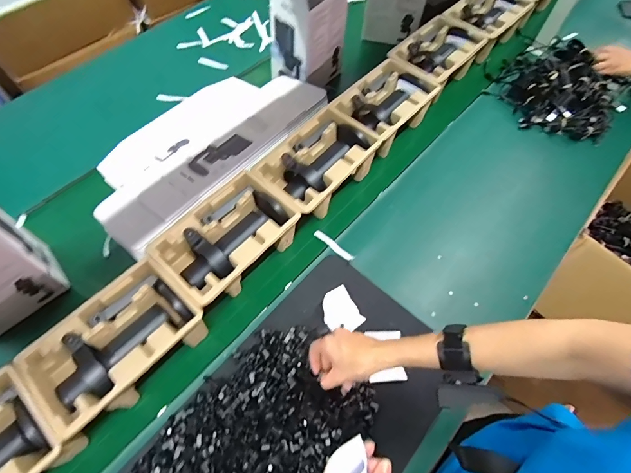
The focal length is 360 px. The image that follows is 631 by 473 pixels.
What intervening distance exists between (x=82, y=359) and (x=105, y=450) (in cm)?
17.1

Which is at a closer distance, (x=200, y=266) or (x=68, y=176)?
(x=200, y=266)

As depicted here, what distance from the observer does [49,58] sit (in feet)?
4.672

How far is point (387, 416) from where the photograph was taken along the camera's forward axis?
22.11 inches

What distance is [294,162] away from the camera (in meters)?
0.696

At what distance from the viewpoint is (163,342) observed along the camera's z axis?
52.4cm

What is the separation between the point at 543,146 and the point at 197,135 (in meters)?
0.785

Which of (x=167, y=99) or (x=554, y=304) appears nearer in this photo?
(x=554, y=304)

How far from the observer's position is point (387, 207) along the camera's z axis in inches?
29.53

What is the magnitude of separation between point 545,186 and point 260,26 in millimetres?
875

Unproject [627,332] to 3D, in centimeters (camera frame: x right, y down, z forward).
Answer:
(28.3, 8.7, 34.0)

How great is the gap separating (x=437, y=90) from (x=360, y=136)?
23.2cm

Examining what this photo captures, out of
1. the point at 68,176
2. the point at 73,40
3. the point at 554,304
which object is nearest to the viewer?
the point at 554,304

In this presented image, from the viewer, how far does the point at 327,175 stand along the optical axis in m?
0.670

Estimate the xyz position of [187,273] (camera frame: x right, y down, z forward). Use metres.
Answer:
(-0.213, 0.061, 0.601)

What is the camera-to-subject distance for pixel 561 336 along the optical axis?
36.8 cm

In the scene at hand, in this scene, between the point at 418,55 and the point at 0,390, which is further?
the point at 418,55

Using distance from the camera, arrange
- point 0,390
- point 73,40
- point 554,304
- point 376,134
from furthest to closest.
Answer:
point 73,40 > point 554,304 > point 376,134 > point 0,390

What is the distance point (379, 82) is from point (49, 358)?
2.661ft

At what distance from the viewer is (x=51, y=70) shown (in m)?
1.454

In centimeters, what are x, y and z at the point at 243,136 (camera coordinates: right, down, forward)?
(-14.7, -20.4, 72.8)

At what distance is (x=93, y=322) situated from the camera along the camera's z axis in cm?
54.0

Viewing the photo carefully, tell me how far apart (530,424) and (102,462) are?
627mm
